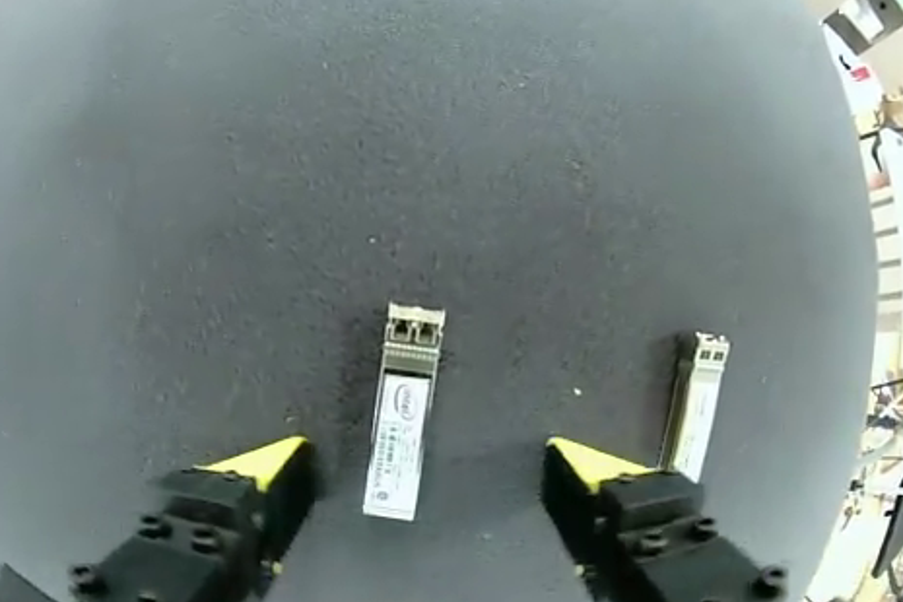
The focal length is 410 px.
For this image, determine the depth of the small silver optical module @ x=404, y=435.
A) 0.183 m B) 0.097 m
B) 0.097 m
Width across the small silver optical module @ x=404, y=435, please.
0.013 m
